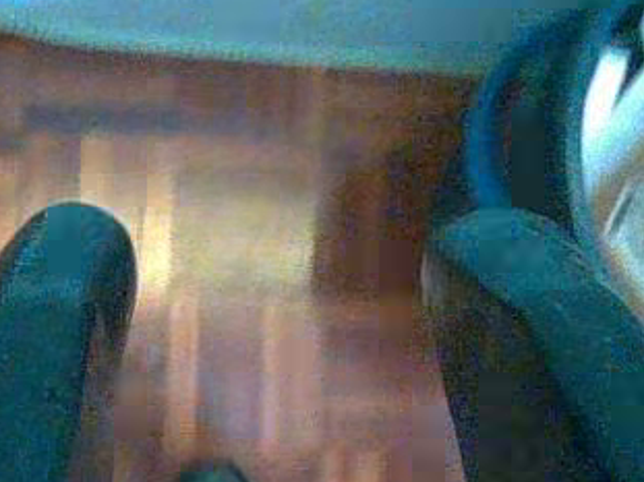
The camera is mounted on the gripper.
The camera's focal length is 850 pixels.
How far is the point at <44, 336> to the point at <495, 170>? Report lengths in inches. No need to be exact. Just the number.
18
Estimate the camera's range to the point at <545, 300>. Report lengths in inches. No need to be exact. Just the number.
3
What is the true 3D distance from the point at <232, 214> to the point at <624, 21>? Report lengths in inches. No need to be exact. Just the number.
13
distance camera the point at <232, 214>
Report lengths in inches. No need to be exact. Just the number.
27
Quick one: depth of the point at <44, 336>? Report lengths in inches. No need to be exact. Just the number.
3
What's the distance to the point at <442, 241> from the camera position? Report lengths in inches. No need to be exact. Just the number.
4
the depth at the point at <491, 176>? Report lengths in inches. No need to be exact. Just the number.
20
